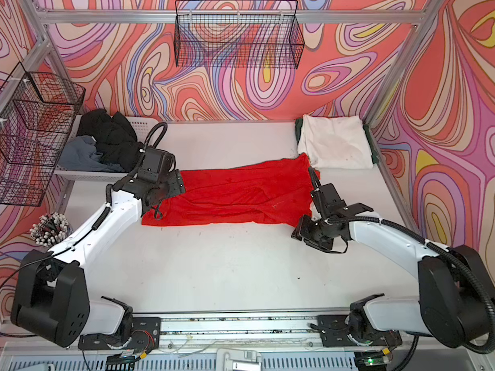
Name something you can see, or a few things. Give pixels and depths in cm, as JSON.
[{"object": "grey garment in basket", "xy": [79, 154], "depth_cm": 100.7}, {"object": "black garment in basket", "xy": [118, 144], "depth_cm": 100.5}]
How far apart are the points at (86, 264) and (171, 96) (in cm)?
84.7
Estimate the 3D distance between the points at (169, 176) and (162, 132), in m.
0.121
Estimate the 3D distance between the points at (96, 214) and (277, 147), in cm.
81.5
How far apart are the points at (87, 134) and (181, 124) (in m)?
0.385
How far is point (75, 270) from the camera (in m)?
0.421
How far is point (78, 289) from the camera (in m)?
0.419
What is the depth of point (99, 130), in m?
1.075
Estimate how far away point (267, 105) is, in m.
1.238
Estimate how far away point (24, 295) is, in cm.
42.5
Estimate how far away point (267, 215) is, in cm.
93.2
